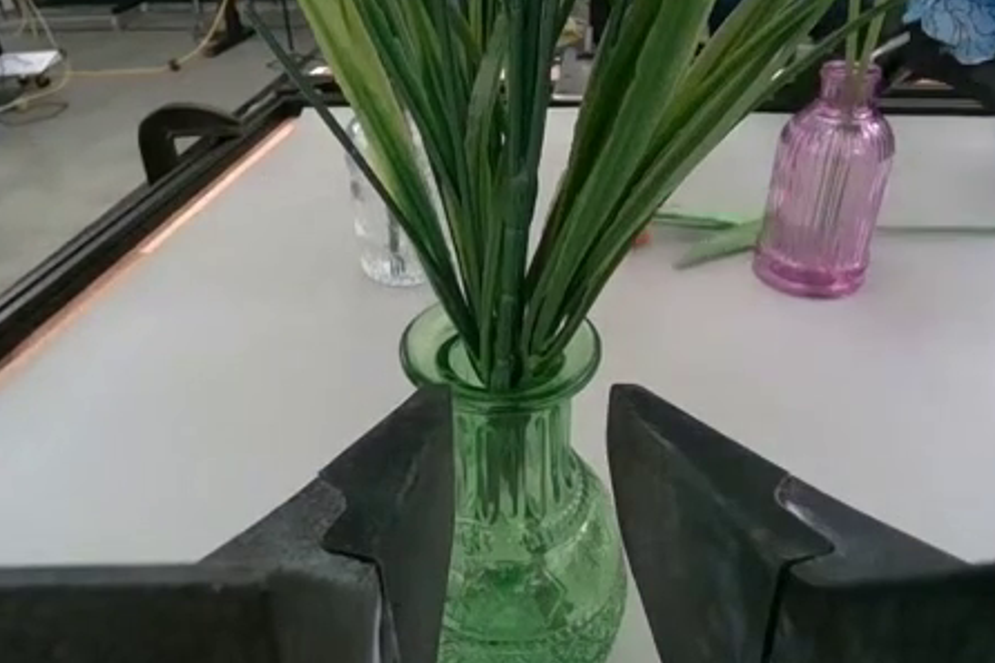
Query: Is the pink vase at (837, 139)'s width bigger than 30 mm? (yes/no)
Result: Yes
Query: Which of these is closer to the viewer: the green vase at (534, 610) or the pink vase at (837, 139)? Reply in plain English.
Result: The green vase is closer to the camera.
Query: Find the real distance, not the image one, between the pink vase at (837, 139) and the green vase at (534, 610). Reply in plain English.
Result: Around 319 mm.
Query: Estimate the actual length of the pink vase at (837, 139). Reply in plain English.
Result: That's around 120 mm.
